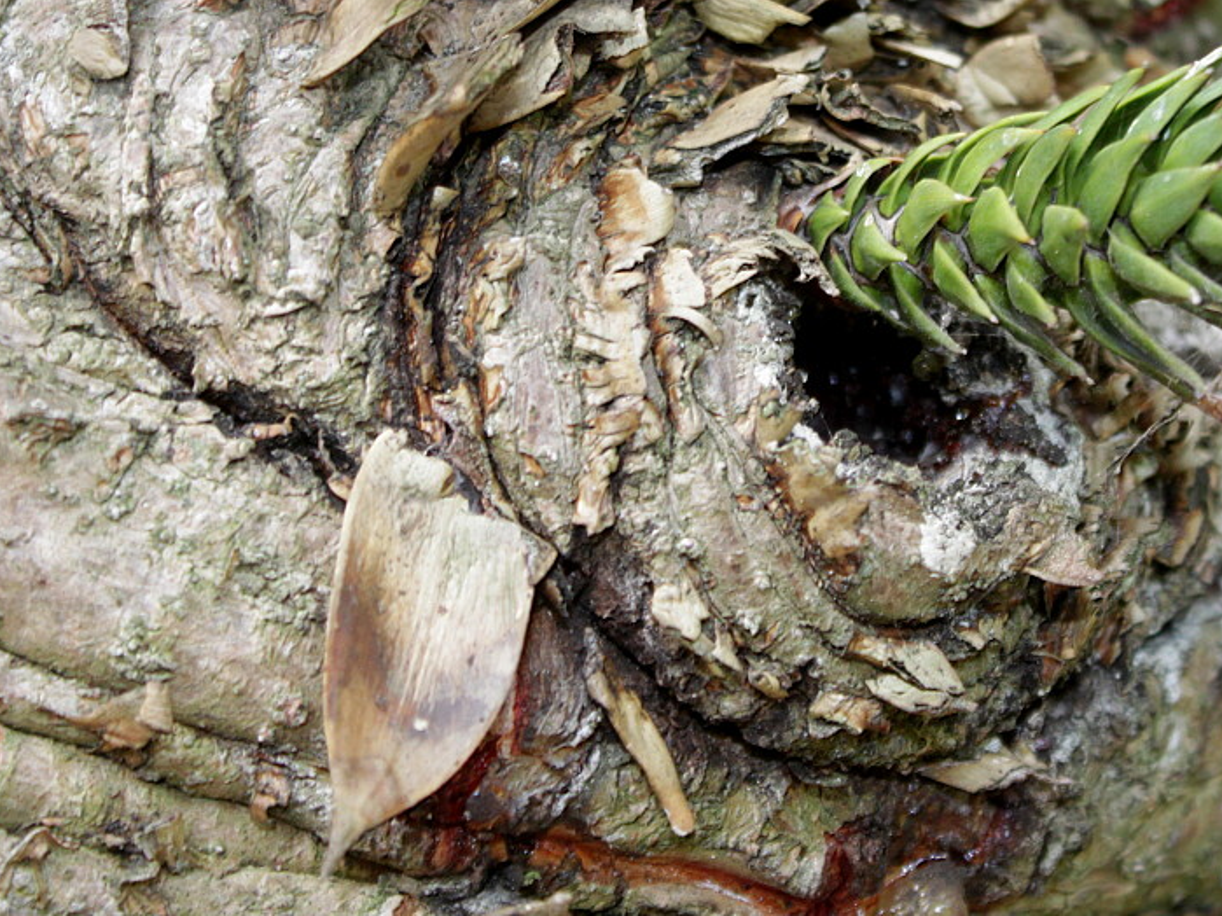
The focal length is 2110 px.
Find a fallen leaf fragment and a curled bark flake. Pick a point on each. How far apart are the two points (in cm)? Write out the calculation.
Fallen leaf fragment: at (415, 635), depth ≈ 19.5 cm
Curled bark flake: at (644, 747), depth ≈ 20.6 cm
Gap in the image plane ≈ 2.5 cm
Depth gap = 20.6 − 19.5 = 1.1 cm
Distance = √(gap in the image plane² + depth gap²) = √(2.5² + 1.1²) = 2.7 cm
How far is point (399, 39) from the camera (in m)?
0.21
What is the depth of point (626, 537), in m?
0.20
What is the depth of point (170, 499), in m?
0.20
